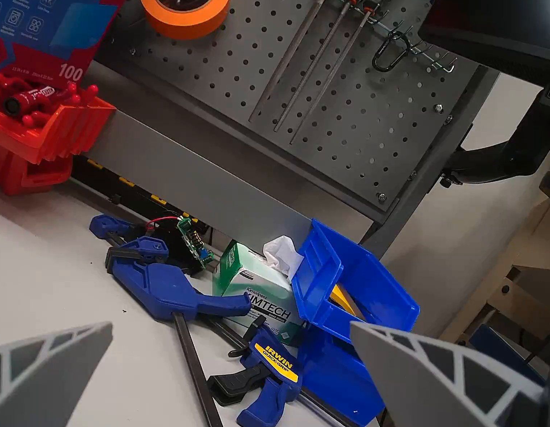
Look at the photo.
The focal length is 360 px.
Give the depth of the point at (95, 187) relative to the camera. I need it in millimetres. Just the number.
584
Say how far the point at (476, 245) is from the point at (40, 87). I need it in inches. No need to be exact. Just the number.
31
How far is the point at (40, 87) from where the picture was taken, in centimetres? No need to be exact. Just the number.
37
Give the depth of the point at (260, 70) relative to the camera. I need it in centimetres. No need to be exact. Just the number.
49
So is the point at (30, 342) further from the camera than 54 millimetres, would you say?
yes
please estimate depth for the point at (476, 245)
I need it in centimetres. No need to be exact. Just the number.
71
